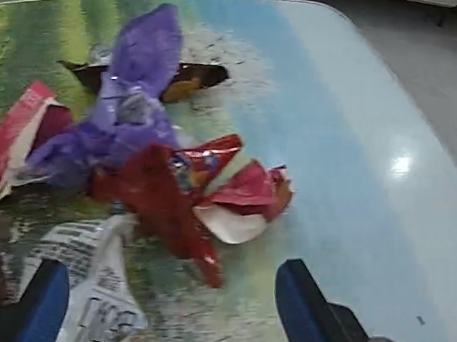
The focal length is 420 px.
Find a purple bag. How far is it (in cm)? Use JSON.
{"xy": [128, 118], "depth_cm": 19.3}
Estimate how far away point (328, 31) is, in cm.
39.8
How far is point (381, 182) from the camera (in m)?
0.27
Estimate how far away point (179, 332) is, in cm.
18.9
